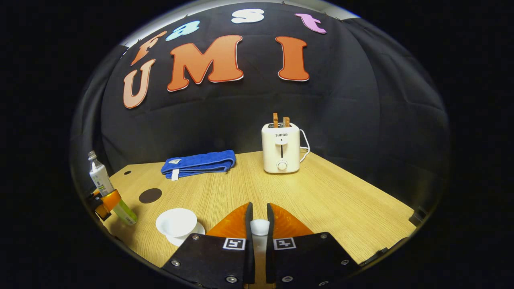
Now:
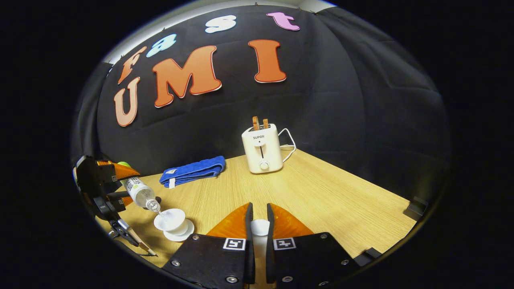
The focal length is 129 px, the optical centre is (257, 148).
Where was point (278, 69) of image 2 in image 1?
[303, 68]
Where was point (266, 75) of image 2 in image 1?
[290, 73]
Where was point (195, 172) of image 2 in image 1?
[202, 165]
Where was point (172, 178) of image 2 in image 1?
[176, 169]
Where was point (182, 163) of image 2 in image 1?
[188, 154]
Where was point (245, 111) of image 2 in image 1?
[263, 107]
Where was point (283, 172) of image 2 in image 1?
[299, 175]
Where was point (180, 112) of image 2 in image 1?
[194, 99]
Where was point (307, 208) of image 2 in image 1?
[329, 213]
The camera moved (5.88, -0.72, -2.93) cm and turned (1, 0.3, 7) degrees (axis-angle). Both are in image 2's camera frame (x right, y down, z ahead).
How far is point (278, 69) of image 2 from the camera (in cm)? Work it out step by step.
In image 1: (303, 68)
Lens distortion: too large to triangulate
Estimated depth ~ 53.3 cm
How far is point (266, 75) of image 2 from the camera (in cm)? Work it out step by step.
In image 1: (290, 73)
Lens distortion: too large to triangulate
Estimated depth ~ 54.2 cm
